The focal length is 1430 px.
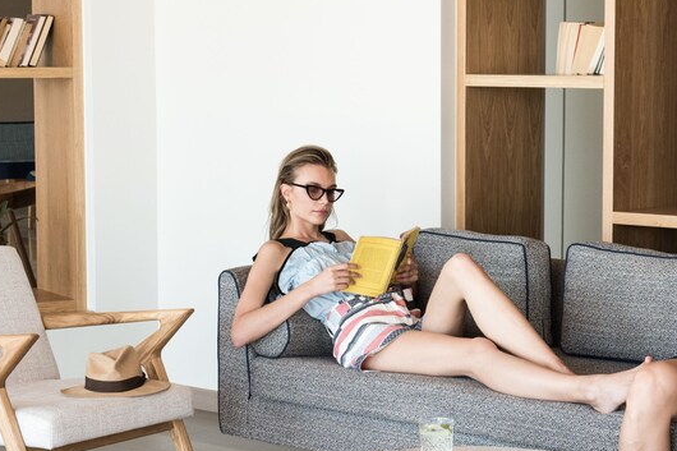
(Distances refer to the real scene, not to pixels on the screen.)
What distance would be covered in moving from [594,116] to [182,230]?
1.98m

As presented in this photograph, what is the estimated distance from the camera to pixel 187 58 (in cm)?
608

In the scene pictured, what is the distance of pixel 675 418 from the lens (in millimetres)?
3649

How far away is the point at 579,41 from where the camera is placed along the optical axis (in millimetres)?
5001

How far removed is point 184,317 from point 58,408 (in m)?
0.60

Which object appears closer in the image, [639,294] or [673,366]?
[673,366]

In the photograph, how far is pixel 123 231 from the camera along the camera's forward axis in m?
6.14

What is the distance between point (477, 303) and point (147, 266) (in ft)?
7.49

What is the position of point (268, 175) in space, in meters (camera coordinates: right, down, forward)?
(-0.28, -0.20, 5.80)

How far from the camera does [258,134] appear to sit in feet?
19.1

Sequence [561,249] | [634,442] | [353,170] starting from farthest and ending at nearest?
[561,249] > [353,170] > [634,442]

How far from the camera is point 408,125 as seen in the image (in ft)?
17.5

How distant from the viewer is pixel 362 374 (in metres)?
4.37

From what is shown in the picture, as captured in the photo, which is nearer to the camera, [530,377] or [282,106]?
[530,377]

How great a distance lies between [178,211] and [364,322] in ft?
6.09

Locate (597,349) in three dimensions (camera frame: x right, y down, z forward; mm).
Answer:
(818, 392, 4501)

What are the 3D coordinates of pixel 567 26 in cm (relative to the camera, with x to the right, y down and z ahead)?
(81, -71, 505)

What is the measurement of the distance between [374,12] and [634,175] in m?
1.19

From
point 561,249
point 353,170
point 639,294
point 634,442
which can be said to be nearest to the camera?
point 634,442

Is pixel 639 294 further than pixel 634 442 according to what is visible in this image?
Yes

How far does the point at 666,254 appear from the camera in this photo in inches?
173

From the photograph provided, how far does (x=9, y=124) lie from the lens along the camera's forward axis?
6.42 m

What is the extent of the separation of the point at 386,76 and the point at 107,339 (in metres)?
1.74
